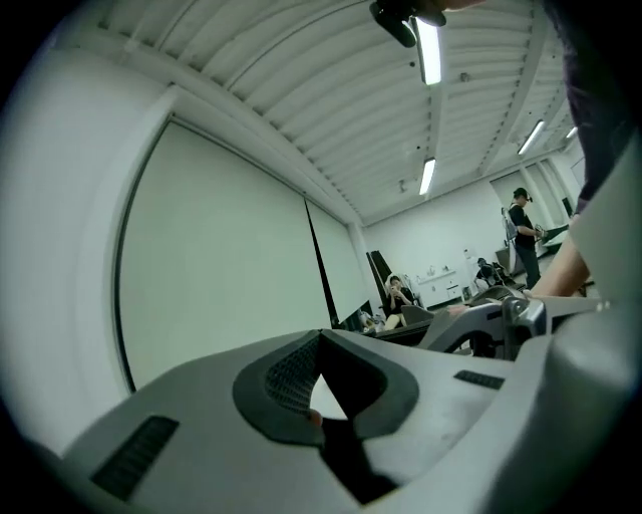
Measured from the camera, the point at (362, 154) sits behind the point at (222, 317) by 4.8 feet.
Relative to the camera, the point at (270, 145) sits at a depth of 4.5 feet.
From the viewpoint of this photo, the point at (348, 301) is 7.5 feet away.
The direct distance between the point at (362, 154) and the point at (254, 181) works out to 6.1 feet.
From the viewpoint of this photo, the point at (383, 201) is 12.8 feet away.
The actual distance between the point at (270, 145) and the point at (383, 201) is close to 11.2 feet.
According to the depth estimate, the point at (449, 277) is 11.1 feet from the camera.
